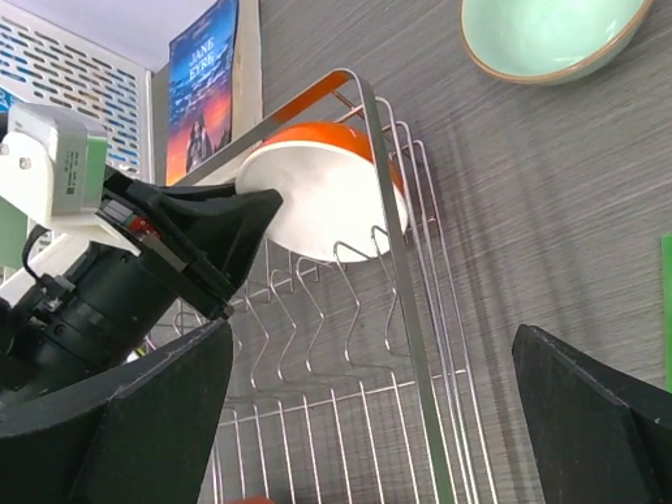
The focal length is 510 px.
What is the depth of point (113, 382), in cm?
9.4
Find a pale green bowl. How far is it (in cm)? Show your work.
Position in the image: (543, 21)
Endpoints: (461, 22), (641, 22)
Apparent size = 641 − 461 = 180 px
True size ≈ 10.7 cm
Distance = focal length × true size ÷ apparent size = 510 × 10.7 ÷ 180 = 30.3 cm
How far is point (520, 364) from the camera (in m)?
0.141
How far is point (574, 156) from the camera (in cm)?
33.1
